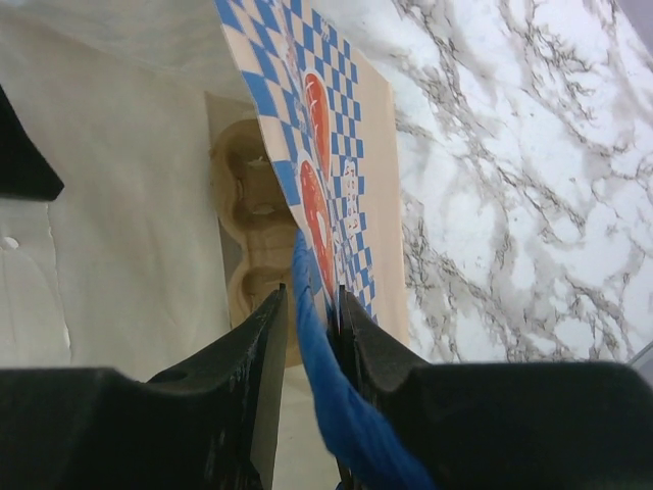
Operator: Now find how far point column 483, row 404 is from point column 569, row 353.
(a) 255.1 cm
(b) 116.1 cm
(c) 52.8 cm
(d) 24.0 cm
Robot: (c)
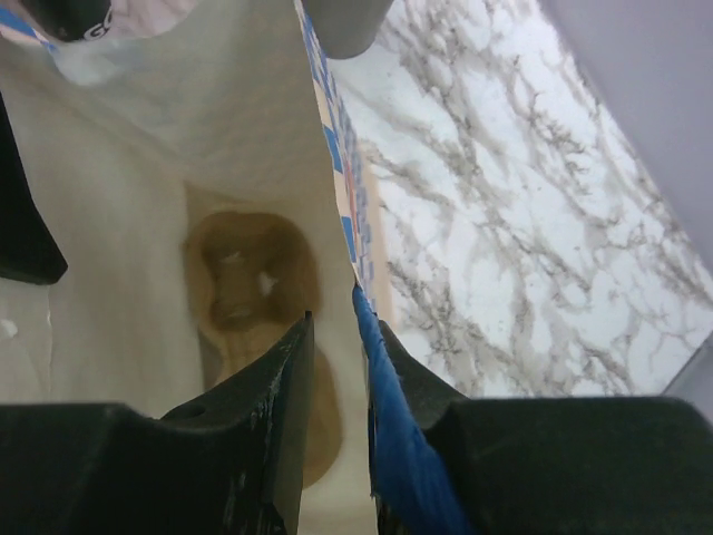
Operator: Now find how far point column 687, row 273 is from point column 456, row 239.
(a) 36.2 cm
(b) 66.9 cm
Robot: (a)
